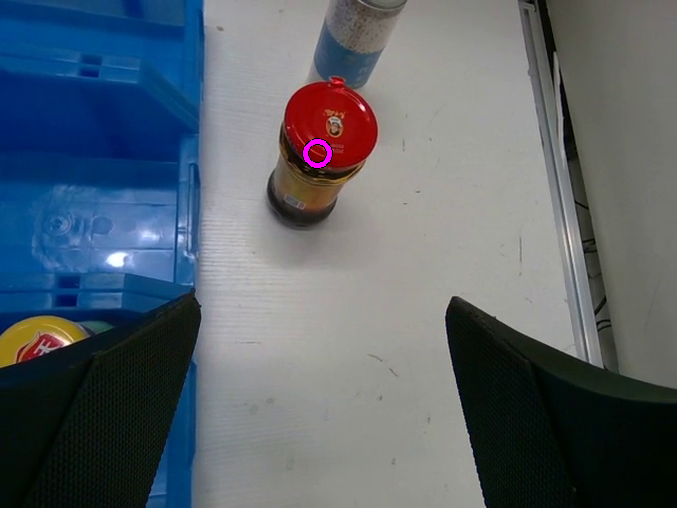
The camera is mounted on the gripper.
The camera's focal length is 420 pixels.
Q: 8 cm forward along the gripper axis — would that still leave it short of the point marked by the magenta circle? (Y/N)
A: Y
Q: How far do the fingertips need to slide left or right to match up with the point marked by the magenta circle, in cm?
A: 0.8 left
